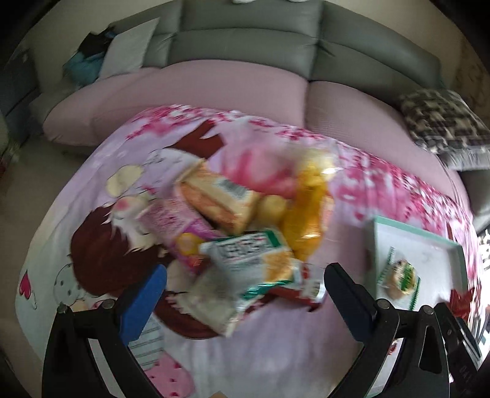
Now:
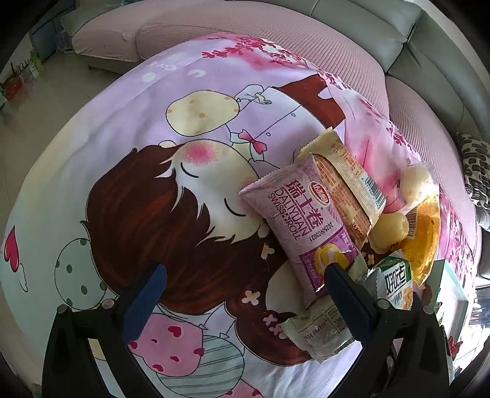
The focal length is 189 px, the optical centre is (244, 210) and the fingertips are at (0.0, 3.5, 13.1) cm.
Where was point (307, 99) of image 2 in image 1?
[190, 145]
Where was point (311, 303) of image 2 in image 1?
[194, 280]
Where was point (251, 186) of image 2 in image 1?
[141, 214]
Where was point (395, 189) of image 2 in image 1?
[288, 179]
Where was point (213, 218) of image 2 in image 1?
[131, 239]
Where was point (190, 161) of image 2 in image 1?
[118, 211]
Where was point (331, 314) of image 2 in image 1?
[208, 285]
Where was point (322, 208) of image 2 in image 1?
[176, 213]
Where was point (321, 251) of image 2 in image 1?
[180, 239]
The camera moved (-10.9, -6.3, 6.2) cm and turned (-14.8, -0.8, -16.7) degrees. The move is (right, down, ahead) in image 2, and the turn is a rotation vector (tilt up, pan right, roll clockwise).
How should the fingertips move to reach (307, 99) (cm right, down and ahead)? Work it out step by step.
Match in image 1: (190, 145)
Lens distortion: too large to triangulate
Depth by eye ≈ 18.3 cm
Right of the camera ≈ 7.3 cm
Down from the camera ≈ -13.0 cm
Offset = (right, down, depth) - fingertips = (7.3, -13.0, 18.3) - (0.0, 3.5, 13.1) = (7.3, -16.5, 5.2) cm
Between the fingers? no
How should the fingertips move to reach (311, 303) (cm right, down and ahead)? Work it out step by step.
Match in image 1: (194, 280)
Lens distortion: too large to triangulate
Depth by eye ≈ 12.3 cm
Right of the camera ≈ 5.1 cm
Down from the camera ≈ 7.0 cm
Offset = (right, down, depth) - fingertips = (5.1, 7.0, 12.3) - (0.0, 3.5, 13.1) = (5.1, 3.5, -0.8) cm
Between the fingers? no
